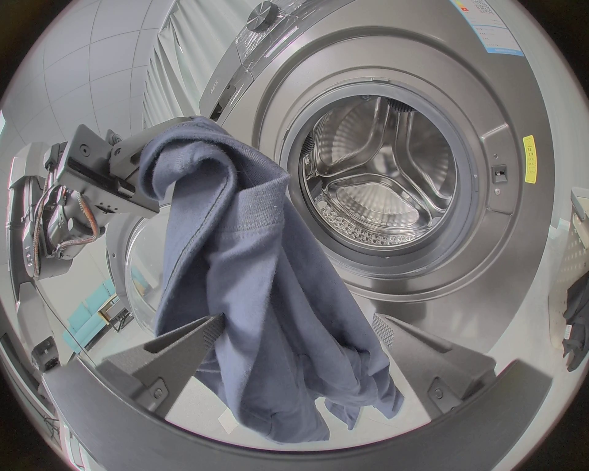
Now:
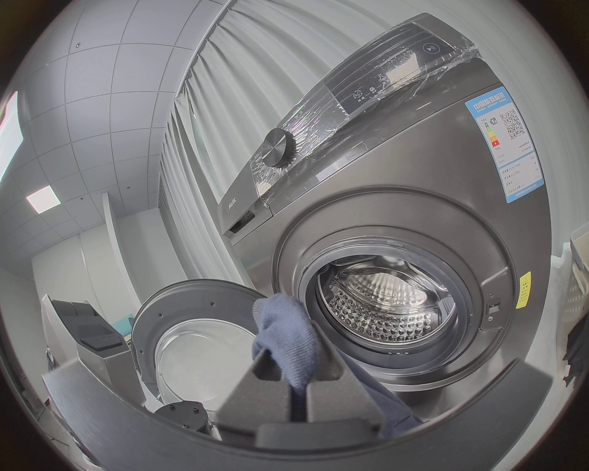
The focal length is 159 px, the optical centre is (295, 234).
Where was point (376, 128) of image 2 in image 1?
out of view
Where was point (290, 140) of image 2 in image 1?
[274, 8]
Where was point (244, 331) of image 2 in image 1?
hidden
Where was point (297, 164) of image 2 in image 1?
[280, 22]
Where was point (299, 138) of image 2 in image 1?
[284, 5]
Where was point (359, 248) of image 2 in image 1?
[345, 90]
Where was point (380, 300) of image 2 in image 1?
[369, 213]
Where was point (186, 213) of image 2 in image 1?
hidden
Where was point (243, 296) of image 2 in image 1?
hidden
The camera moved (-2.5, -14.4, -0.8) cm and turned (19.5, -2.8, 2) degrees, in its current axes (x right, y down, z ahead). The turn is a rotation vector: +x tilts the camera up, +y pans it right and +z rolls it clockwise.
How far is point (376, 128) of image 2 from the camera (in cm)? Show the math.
In image 1: out of view, so can't triangulate
Estimated depth ≈ 14.4 cm
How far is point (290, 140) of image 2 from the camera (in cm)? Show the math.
In image 1: (274, 8)
Lens distortion: too large to triangulate
Estimated depth ≈ 20.4 cm
